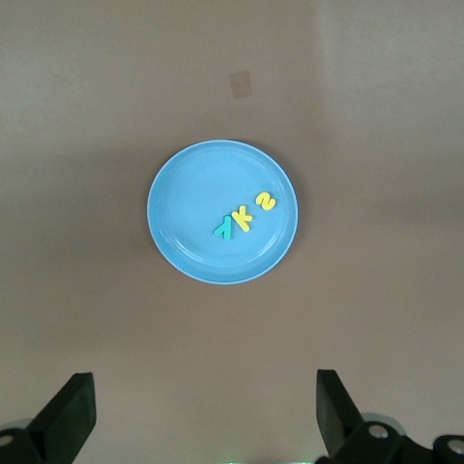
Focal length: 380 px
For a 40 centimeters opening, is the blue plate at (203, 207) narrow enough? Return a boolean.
True

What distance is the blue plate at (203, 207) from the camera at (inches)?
19.9 inches.

